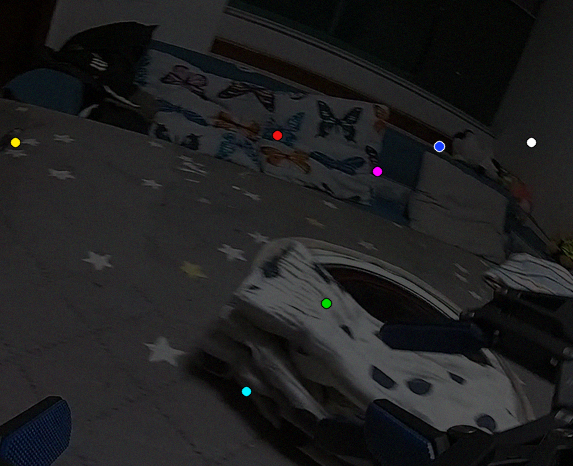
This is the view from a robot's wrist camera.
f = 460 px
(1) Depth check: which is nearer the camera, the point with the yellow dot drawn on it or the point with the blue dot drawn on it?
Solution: the point with the yellow dot drawn on it
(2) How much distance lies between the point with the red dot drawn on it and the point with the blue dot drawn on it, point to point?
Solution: 1.11 m
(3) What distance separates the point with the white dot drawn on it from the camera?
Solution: 2.76 m
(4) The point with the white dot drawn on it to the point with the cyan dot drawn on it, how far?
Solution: 3.10 m
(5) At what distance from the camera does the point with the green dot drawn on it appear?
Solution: 0.29 m
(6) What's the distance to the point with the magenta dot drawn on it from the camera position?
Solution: 2.27 m
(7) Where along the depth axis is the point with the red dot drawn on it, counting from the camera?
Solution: 2.00 m
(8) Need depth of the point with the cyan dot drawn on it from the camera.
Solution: 0.26 m
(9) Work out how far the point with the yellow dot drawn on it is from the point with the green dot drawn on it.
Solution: 0.40 m
